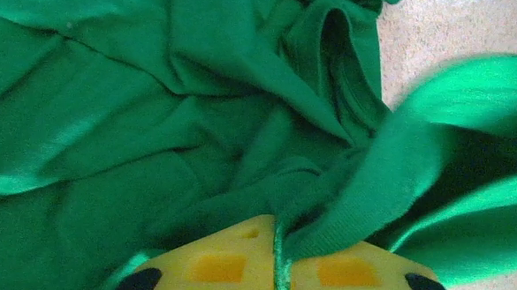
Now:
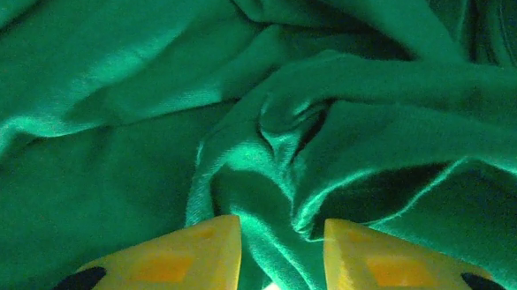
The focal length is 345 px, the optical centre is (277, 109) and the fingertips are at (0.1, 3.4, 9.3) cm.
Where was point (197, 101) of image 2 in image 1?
[139, 153]
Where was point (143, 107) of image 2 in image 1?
[97, 162]
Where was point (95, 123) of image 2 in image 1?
[58, 178]
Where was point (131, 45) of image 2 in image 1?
[86, 116]
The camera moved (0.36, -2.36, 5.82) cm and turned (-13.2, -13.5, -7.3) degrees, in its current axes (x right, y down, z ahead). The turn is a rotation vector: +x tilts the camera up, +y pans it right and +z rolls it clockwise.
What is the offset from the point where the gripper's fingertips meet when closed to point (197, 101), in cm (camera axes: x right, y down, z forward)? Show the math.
Same point in image 1: (139, 153)
Lens distortion: small
With the camera's turn undone = (139, 153) rotated by (13.2, 13.5, 7.3) degrees = (227, 61)
Parallax in y = 61 - 101 = -40 px
Pixels from centre = 61 - 109 = -48 px
Depth = (focal length * move down - pixels from centre * move ahead) / parallax = (345 * (-2.36) - (-48) * 5.82) / (-40) = (-814.2 - (-279.36)) / (-40) = -534.84 / (-40) = 13.4 cm
Right of the camera = (x - centre x) * depth / focal length = (197 - 277) * 13.4 / 345 = -3.1 cm
Down from the camera = (y - centre y) * depth / focal length = (101 - 109) * 13.4 / 345 = -0.3 cm
From the fingertips = (right, down, depth) - fingertips = (-3.1, -0.3, 13.4) - (0.1, 3.4, 9.3) = (-3.2, -3.7, 4.1) cm
Between the fingers? no
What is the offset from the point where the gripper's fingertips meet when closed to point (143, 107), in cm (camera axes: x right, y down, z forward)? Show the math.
Same point in image 1: (97, 162)
Lens distortion: small
With the camera's turn undone = (97, 162) rotated by (13.2, 13.5, 7.3) degrees = (191, 64)
Parallax in x = 191 - 143 = 48 px
Pixels from centre = 191 - 277 = -86 px
Depth = (focal length * move right - pixels from centre * move ahead) / parallax = (345 * 0.36 - (-86) * 5.82) / 48 = (124.2 - (-500.52)) / 48 = 624.72 / 48 = 13.0 cm
Right of the camera = (x - centre x) * depth / focal length = (143 - 277) * 13.0 / 345 = -5.0 cm
Down from the camera = (y - centre y) * depth / focal length = (107 - 109) * 13.0 / 345 = -0.1 cm
From the fingertips = (right, down, depth) - fingertips = (-5.0, -0.1, 13.0) - (0.1, 3.4, 9.3) = (-5.1, -3.5, 3.7) cm
Between the fingers? no
